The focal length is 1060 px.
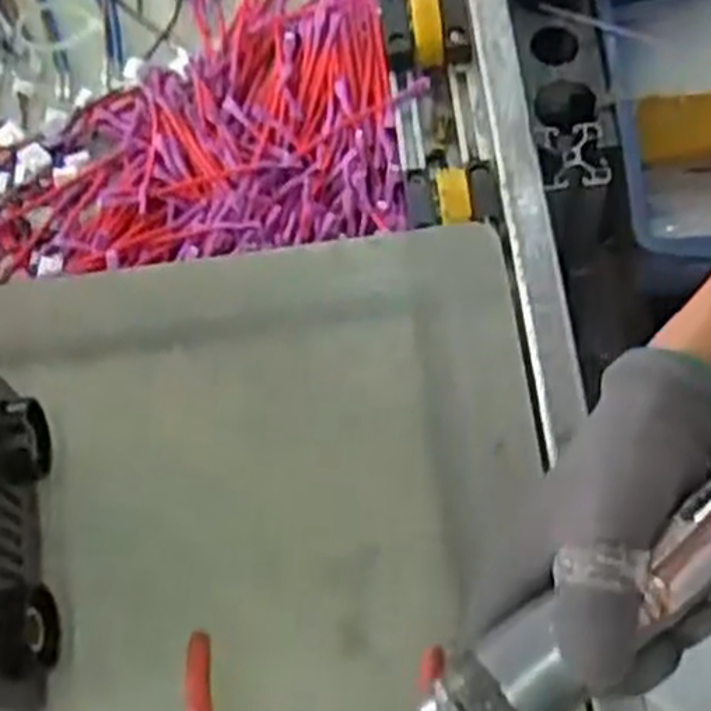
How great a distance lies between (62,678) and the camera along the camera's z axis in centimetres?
48.0

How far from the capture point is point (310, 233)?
0.614 metres

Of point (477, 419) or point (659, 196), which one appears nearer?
point (477, 419)

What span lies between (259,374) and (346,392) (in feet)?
0.149

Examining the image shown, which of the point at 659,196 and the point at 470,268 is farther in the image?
the point at 659,196

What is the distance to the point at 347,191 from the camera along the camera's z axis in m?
0.627

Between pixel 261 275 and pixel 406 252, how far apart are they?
0.077 m

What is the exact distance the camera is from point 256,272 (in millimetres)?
559

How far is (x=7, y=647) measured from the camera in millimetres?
453

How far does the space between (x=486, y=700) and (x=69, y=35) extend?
561 millimetres

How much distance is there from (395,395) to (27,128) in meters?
0.331

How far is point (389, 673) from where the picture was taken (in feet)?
1.524

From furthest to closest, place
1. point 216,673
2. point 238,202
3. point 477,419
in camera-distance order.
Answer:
point 238,202 > point 477,419 > point 216,673

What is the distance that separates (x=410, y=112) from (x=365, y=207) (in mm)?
76

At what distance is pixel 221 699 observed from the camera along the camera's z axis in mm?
465

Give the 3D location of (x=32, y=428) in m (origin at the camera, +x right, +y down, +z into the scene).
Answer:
(-0.145, 0.034, 0.491)

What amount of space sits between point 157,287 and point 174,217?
0.088m

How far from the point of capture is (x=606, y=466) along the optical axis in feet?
1.317

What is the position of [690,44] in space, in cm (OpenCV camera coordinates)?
(21.4, -19.9, 66.5)

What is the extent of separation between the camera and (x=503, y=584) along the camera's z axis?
39.3 cm

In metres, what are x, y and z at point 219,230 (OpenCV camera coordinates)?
(-0.078, -0.072, 0.621)

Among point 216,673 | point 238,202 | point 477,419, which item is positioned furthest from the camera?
point 238,202
